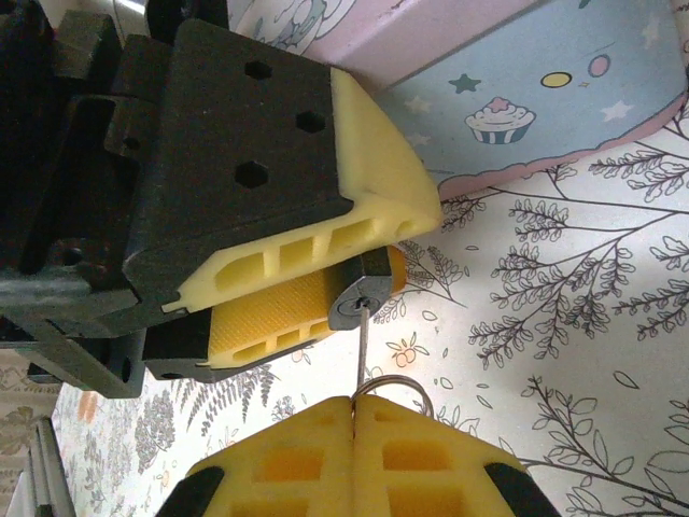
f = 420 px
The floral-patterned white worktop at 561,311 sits 11.4 centimetres from the camera.
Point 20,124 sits 6.5 centimetres from the camera.
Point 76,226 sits 7.2 centimetres from the camera.
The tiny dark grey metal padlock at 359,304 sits 10.5 centimetres from the camera.
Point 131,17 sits 11.2 centimetres from the camera.
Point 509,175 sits 13.1 centimetres from the camera.
